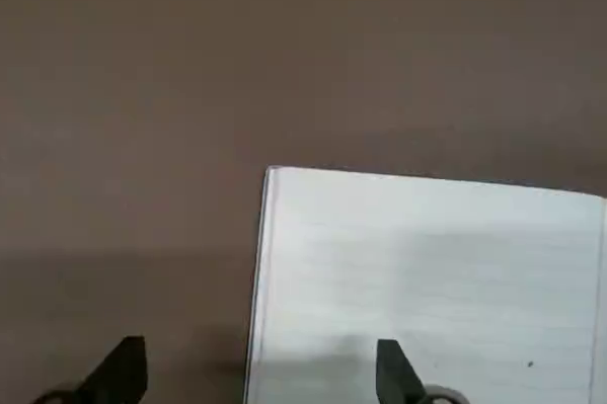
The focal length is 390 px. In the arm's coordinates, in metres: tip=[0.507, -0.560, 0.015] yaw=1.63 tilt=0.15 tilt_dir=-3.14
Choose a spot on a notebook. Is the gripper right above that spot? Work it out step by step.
Notebook: pixel (481, 274)
Spot straight below the gripper: (265, 334)
Gap right in the picture ≈ 0.090 m
Gap up in the picture ≈ 0.027 m
Picture right, in the arm's axes = (cos(yaw), sin(yaw)) = (cos(1.63), sin(1.63)) = (-0.059, 0.998)
Picture up, in the arm's axes = (-sin(yaw), cos(yaw)) = (-0.998, -0.059)
Move = gap right × picture right + gap up × picture up = 0.090 × (-0.059, 0.998) + 0.027 × (-0.998, -0.059) = (-0.032, 0.088) m
New position = tip + move = (0.507, -0.560) + (-0.032, 0.088) = (0.475, -0.472) m
Distance to move = √((-0.032)² + 0.088²) = 0.094 m
Lined up (within 0.02 m)? 0.094 ≥ 0.02, so no
